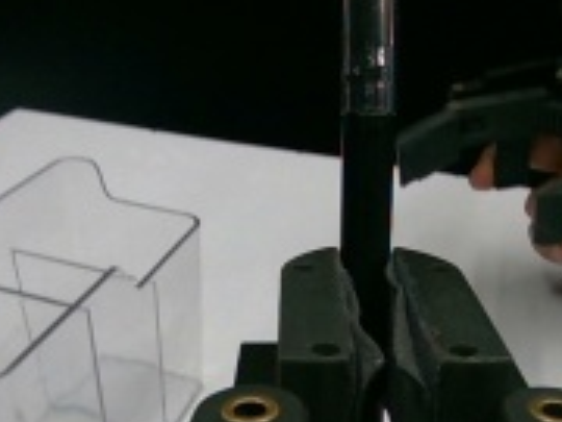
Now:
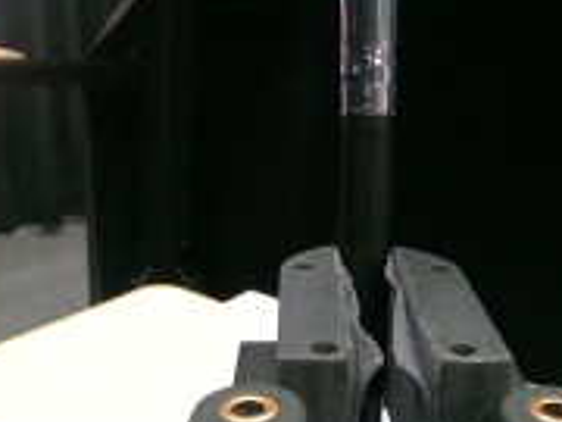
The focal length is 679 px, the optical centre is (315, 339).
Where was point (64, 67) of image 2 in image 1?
out of view
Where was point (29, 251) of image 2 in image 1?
out of view
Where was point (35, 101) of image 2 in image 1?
out of view
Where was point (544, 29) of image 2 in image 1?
out of view
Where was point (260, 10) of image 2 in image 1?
out of view
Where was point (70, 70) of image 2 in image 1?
out of view
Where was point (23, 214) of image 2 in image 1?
out of view
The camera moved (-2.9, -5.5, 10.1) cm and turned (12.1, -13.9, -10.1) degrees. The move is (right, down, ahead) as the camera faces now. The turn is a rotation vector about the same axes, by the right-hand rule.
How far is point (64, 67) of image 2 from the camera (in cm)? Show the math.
Same point in image 1: out of view, so can't triangulate
Depth ~ 110.1 cm
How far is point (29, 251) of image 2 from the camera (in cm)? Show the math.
Same point in image 1: out of view, so can't triangulate
Depth ~ 214.9 cm
